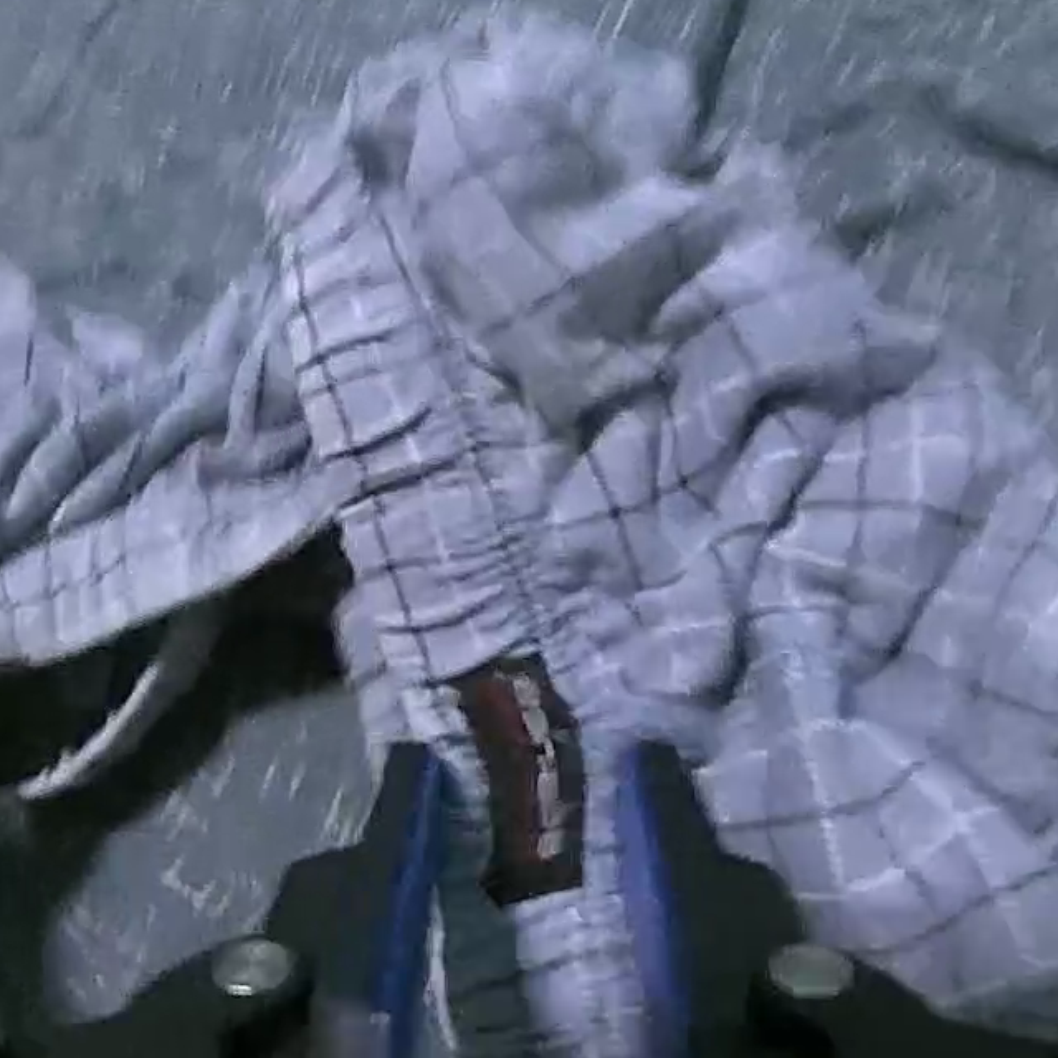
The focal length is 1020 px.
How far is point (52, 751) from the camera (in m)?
0.141
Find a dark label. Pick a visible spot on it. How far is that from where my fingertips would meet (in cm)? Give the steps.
Where the fingertips would meet: pixel (536, 798), depth ≈ 12.9 cm
Dark label: pixel (514, 714), depth ≈ 11.6 cm
Forward = object depth - fingertip depth = 11.6 - 12.9 = -1.3 cm
Right of the fingertips ≈ -0.3 cm
Down from the fingertips ≈ -1.4 cm
Total distance = √(forward² + right² + down²) = √((-1.3)² + (-0.3)² + (-1.4)²) = 1.9 cm
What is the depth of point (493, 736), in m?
0.116
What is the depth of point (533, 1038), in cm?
11.0
